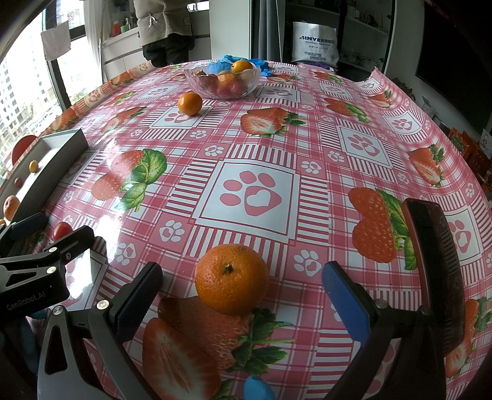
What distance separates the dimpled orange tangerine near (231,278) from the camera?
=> approx. 84 millimeters
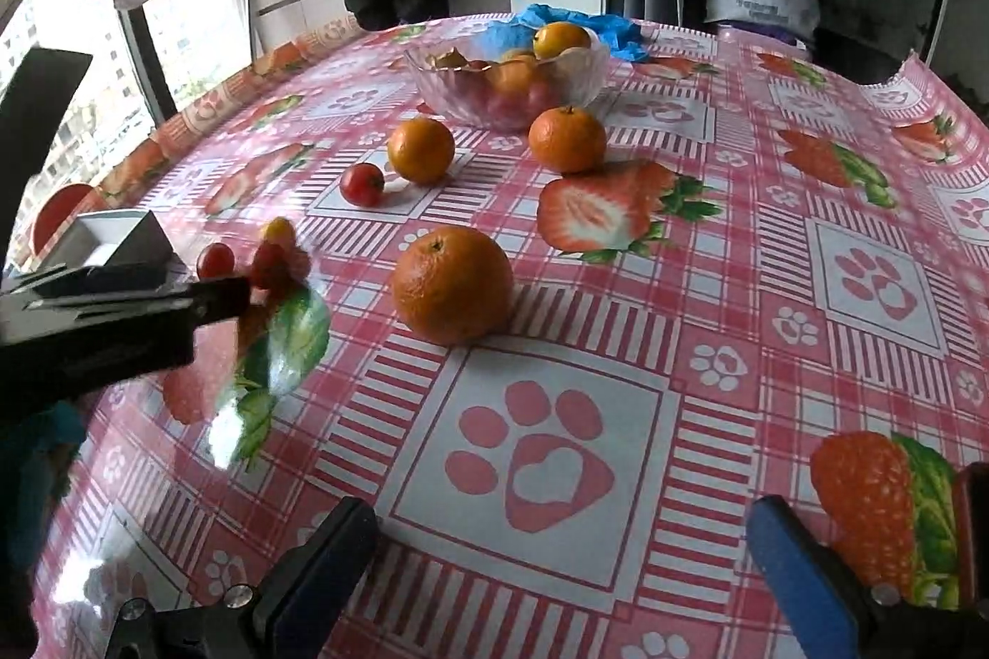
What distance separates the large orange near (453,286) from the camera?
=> approx. 124 millimeters
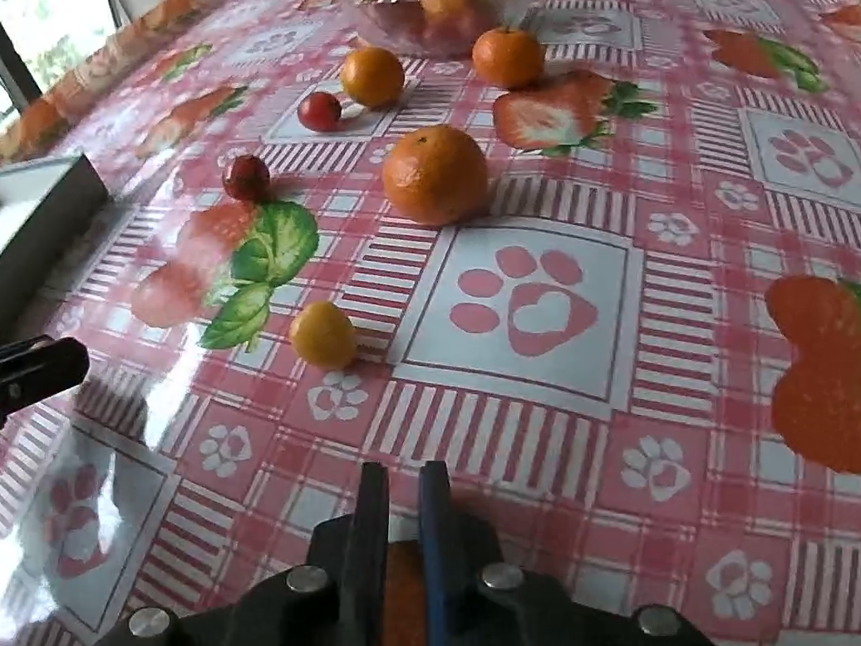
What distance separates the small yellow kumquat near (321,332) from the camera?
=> approx. 156 millimeters
